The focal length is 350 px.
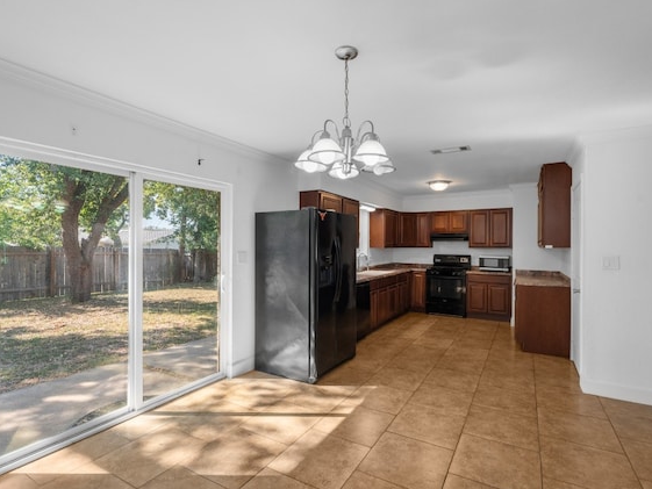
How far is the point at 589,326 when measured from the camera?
3208mm

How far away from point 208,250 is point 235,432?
178 centimetres

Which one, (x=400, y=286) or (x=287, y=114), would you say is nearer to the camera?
(x=287, y=114)

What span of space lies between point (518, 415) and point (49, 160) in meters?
3.99

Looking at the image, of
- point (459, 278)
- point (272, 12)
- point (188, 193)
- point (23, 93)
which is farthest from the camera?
point (459, 278)

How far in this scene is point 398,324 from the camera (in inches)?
233

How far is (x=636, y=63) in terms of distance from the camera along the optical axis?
6.30 ft

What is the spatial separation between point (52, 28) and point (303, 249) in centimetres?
239

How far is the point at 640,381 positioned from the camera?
9.79ft

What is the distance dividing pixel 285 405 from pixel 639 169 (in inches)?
147

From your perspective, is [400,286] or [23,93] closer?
[23,93]

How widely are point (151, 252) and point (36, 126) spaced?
1222mm

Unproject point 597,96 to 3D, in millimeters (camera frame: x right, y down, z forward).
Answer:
(1908, -1035, 2377)

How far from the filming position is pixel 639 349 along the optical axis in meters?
2.99

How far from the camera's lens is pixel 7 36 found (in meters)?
1.85

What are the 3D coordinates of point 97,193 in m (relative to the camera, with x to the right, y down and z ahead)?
(-1.76, -0.40, 2.80)

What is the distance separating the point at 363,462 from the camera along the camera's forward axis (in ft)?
7.31

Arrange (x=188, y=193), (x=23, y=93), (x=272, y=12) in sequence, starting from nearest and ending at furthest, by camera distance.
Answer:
(x=272, y=12), (x=23, y=93), (x=188, y=193)

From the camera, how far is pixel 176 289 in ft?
11.1

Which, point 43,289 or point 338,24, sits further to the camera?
point 43,289

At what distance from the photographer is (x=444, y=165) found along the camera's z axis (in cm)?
456

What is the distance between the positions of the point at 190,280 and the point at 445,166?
3.43m

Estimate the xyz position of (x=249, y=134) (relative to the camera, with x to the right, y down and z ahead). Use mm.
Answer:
(-726, -1054, 3391)
